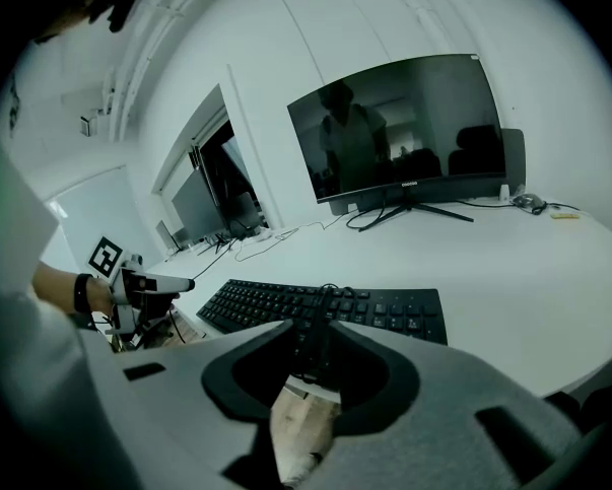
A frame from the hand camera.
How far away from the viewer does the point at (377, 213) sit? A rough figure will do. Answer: Approximately 21 inches
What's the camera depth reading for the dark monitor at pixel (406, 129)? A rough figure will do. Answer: Approximately 12 inches
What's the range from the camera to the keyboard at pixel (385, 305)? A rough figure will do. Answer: Approximately 7 inches
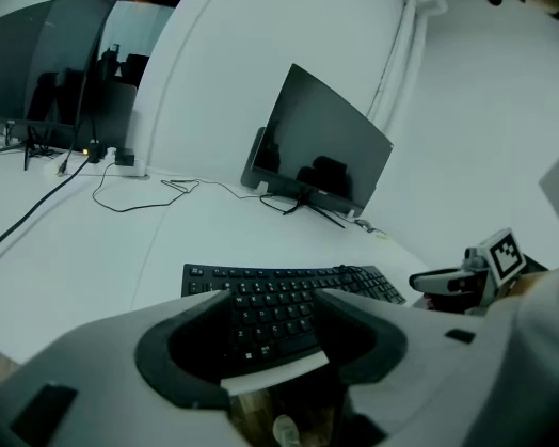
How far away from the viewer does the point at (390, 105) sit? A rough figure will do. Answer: Approximately 31 inches
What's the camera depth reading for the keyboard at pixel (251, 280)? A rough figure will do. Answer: Approximately 8 inches
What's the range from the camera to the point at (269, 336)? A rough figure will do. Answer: Approximately 6 inches
